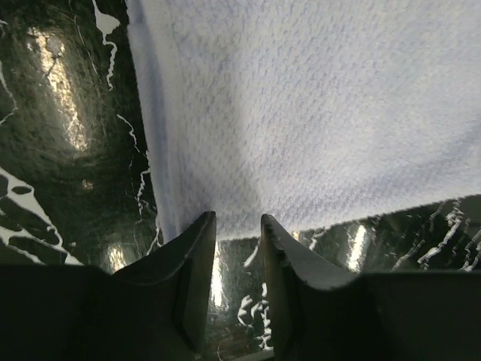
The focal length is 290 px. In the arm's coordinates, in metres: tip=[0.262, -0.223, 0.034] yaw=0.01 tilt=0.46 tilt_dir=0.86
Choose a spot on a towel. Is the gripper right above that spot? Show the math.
Towel: at (321, 113)
Where the gripper would land: (232, 210)
Error right in the picture ≈ 0.046 m
Error up in the picture ≈ 0.050 m
Picture right, in the arm's axes = (cos(yaw), sin(yaw)) = (cos(0.01), sin(0.01)) = (1.000, 0.010)
Picture up, in the arm's axes = (-sin(yaw), cos(yaw)) = (-0.010, 1.000)
Move = error right × picture right + error up × picture up = 0.046 × (1.000, 0.010) + 0.050 × (-0.010, 1.000) = (0.045, 0.050) m
Goal = tip + move = (0.262, -0.223) + (0.045, 0.050) = (0.307, -0.173) m
Length of the move = √(0.045² + 0.050²) = 0.067 m
Lined up (within 0.02 m)? 0.067 ≥ 0.02, so no
